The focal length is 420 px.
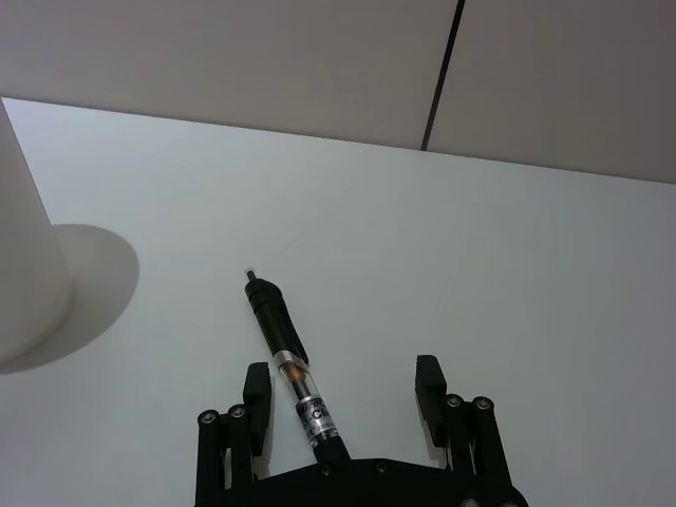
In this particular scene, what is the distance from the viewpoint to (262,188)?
28.3 centimetres

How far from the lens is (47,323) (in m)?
0.196

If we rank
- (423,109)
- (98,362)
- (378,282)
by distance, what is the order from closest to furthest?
(98,362) → (378,282) → (423,109)

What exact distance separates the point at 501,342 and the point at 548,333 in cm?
3.0

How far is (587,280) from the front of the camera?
0.255 meters

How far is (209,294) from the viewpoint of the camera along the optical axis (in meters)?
0.223

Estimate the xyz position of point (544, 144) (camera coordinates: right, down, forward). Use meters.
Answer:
(0.163, -0.085, 0.321)

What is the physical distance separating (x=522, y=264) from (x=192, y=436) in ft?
0.685

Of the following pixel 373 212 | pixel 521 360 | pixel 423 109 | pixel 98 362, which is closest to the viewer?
pixel 98 362

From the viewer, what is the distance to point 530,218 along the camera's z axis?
11.38 inches

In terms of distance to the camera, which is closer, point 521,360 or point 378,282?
point 521,360

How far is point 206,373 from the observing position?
0.193 metres

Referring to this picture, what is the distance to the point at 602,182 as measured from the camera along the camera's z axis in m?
0.319

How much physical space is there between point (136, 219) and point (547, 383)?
249 millimetres

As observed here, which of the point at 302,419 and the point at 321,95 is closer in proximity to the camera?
the point at 302,419

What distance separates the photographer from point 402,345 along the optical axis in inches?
8.35

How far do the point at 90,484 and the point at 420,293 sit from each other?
0.176m

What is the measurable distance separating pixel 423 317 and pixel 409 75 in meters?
0.175

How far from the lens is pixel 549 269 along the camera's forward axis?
0.846ft

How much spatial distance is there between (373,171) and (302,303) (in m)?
0.128

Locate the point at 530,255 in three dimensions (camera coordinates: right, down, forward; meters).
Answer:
(0.126, 0.001, 0.267)

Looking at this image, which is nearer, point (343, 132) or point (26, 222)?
point (26, 222)

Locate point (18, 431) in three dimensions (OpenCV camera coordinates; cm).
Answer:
(-12.9, 7.3, 16.9)
